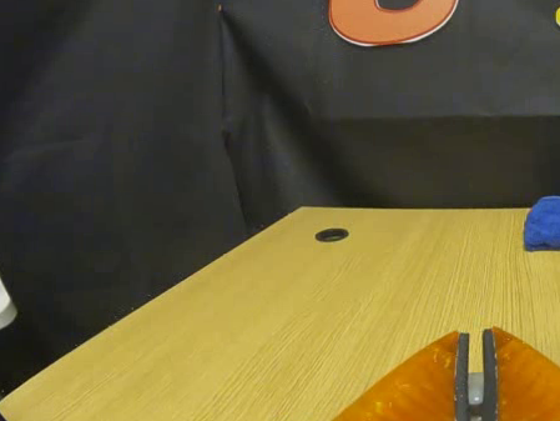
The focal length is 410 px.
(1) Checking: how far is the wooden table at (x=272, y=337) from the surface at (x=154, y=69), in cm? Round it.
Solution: Approximately 67 cm.
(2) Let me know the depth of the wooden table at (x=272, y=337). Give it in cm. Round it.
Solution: Approximately 38 cm.
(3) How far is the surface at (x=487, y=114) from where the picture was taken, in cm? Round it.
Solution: Approximately 57 cm.
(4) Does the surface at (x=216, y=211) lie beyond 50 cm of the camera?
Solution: Yes.
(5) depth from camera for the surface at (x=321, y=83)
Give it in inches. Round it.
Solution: Approximately 30 in.
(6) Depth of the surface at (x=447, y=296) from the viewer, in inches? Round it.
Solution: Approximately 15 in.
